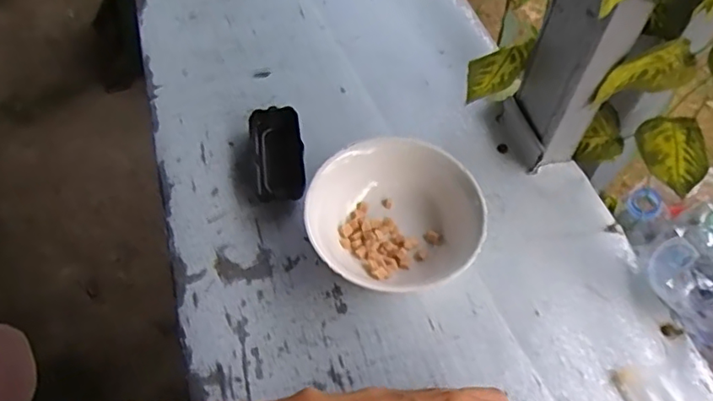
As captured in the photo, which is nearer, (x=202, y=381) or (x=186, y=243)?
(x=202, y=381)

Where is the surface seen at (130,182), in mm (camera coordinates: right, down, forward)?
(-573, -45, 1419)

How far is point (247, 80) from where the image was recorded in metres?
0.660

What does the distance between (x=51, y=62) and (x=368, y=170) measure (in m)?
1.466

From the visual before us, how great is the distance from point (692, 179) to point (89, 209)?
1216mm

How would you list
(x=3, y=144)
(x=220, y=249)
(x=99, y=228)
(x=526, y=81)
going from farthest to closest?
1. (x=3, y=144)
2. (x=99, y=228)
3. (x=526, y=81)
4. (x=220, y=249)

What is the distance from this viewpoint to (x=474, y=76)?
0.571m

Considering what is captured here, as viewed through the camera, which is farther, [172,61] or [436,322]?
[172,61]

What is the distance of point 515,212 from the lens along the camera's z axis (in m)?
0.563

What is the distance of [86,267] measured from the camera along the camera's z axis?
128.6 cm

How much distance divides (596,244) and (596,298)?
0.182 feet

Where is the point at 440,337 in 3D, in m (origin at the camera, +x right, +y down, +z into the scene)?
(0.072, 0.117, 0.495)

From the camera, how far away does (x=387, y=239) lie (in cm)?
52.2

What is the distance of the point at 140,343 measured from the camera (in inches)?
49.62

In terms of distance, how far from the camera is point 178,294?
1.652ft

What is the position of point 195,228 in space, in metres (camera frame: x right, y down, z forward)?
(-0.156, 0.027, 0.544)

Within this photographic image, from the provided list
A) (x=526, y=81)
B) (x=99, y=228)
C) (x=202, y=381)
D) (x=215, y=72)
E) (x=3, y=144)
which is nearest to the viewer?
(x=202, y=381)

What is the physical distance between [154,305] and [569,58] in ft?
3.479

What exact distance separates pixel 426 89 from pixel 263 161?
0.678 feet

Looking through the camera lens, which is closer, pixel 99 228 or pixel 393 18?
pixel 393 18

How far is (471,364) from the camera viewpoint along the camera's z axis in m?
0.482

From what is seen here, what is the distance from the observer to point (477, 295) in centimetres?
51.1

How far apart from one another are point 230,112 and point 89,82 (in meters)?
1.225
